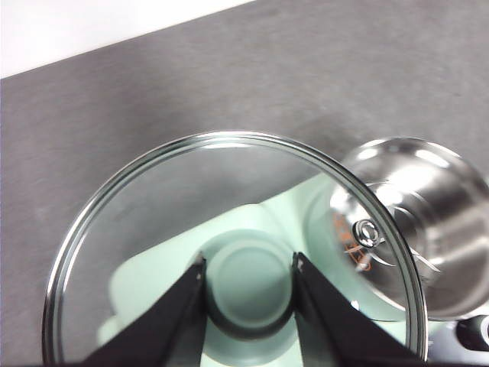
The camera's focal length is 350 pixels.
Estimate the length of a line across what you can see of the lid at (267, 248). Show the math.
True size ≈ 15.1 cm
Edge pixels: (61, 248), (406, 248)
Size in the image = 406 − 61 = 345 px
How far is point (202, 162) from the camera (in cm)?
44.3
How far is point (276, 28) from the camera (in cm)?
54.1
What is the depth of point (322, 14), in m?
0.564
